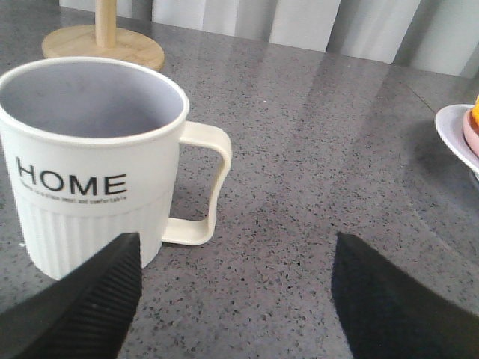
| nearest to tool tip (the cup at <93, 127> vs the plate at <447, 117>) | The cup. |
| fingertip plane to the wooden mug tree | 13.6 inches. |
| left-right and up-down from the tool axis to the wooden mug tree | Left 6.0 inches; up 2.5 inches. |
